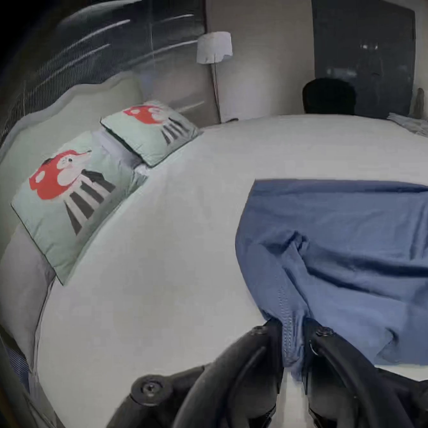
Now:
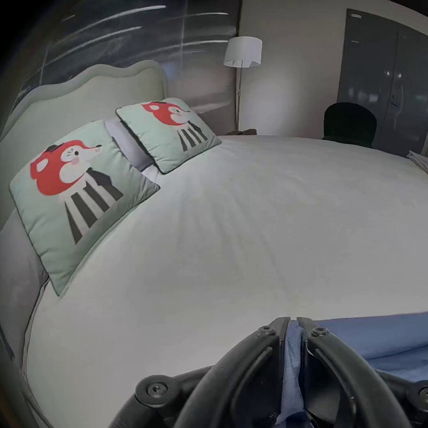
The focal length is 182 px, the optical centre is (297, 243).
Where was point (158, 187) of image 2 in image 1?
[147, 177]
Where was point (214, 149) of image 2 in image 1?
[197, 139]
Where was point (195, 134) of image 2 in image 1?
[177, 128]
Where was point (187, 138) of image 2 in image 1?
[170, 133]
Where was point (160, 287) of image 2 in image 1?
[149, 246]
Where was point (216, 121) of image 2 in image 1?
[198, 115]
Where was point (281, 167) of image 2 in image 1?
[257, 140]
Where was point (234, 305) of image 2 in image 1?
[208, 244]
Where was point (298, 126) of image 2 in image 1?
[278, 107]
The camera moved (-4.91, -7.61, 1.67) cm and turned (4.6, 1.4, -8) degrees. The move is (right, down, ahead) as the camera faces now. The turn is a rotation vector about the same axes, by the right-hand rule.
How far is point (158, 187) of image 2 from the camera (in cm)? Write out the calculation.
In image 1: (147, 177)
Lens distortion: too large to triangulate
Estimated depth ≈ 42.8 cm
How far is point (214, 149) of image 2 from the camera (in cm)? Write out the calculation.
In image 1: (197, 139)
Lens distortion: too large to triangulate
Estimated depth ≈ 70.6 cm
